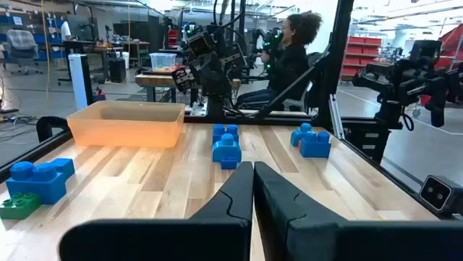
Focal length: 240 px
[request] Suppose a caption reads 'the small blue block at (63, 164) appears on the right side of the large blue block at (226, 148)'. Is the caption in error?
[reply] yes
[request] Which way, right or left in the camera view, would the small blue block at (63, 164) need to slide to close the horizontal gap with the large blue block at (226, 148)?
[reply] right
